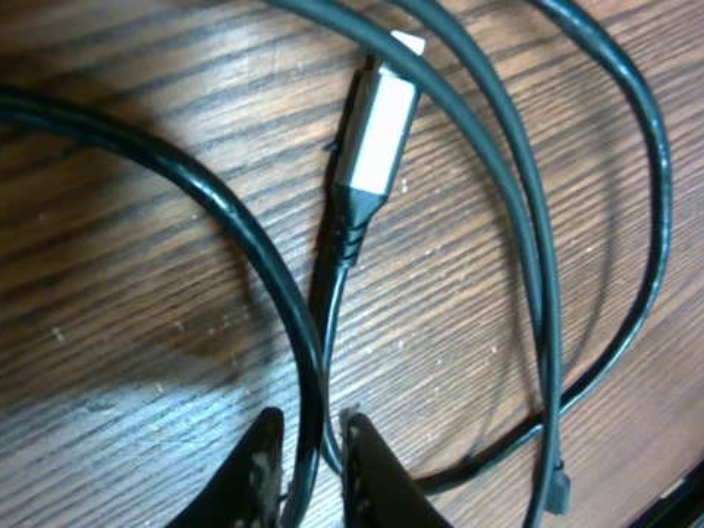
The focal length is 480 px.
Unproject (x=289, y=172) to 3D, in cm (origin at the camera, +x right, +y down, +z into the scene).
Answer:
(-1.2, -1.7, 8.8)

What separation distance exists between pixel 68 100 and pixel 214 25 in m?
0.024

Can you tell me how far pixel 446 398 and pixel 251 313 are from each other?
0.076m

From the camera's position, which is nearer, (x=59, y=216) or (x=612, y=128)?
(x=59, y=216)

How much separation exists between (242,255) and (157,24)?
1.61 inches

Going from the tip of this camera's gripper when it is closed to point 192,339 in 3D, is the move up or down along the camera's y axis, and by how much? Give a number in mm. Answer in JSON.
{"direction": "up", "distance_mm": 19}

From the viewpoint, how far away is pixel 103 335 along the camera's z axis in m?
0.082

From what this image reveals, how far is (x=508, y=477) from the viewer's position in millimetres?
192

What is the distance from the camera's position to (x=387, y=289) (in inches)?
4.48

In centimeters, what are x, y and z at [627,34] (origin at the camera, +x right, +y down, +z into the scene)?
(6.6, -5.5, 11.9)

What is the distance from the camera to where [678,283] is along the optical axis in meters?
0.196

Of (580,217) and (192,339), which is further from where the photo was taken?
(580,217)

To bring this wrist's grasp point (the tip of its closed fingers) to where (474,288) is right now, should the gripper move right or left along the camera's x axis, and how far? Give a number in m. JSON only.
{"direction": "right", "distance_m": 0.040}

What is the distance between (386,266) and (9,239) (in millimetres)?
73

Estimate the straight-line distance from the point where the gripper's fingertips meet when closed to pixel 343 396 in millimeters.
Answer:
28

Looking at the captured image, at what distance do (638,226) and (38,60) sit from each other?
0.169 metres

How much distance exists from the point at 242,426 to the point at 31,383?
46mm

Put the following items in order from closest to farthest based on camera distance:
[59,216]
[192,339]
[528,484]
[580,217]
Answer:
[59,216] → [192,339] → [580,217] → [528,484]

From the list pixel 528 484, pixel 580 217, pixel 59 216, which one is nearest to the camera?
pixel 59 216

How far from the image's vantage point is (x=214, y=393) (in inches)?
3.93

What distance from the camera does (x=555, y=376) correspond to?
0.156 m

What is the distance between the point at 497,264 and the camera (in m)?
0.131

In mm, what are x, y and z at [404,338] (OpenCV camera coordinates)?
(13, 19, 124)

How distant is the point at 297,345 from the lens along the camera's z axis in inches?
3.68

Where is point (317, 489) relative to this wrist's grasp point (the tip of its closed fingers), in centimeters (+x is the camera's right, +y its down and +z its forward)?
(-0.2, 2.9, 3.7)

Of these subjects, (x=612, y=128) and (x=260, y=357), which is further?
(x=612, y=128)

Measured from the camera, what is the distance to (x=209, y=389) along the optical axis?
0.324 ft
